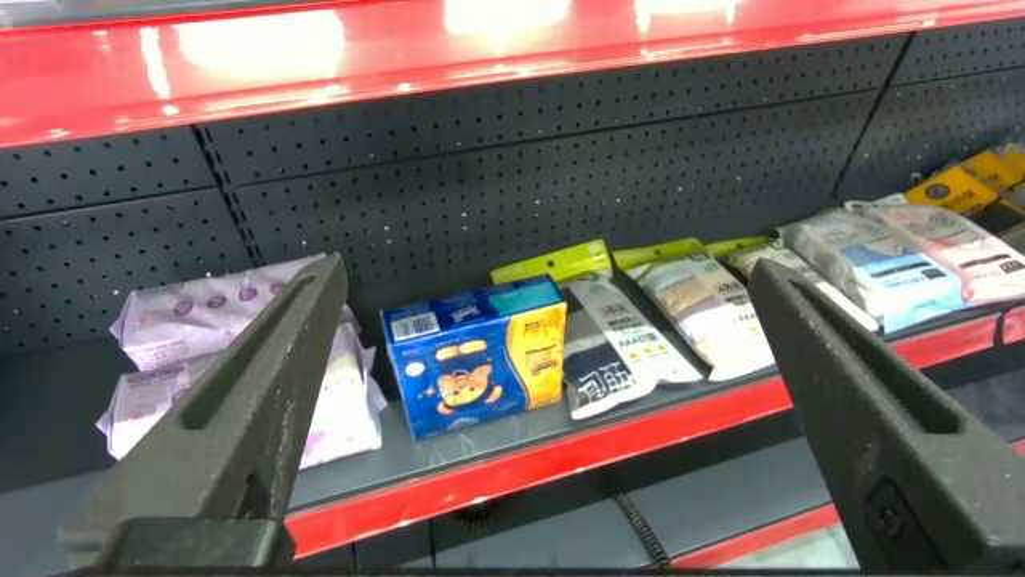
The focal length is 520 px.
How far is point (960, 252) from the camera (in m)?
0.673
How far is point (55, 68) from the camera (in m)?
0.199
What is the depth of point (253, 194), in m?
0.573
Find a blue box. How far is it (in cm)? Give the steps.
Location: (474, 356)
Opposite edges: (396, 377), (561, 335)
Span in the image = sqrt((561 - 396)^2 + (377 - 335)^2) = 170 px
Actual span ≈ 15.4 cm
Depth = focal length * actual span / span in the image = 520 * 15.4 / 170 = 47.1 cm
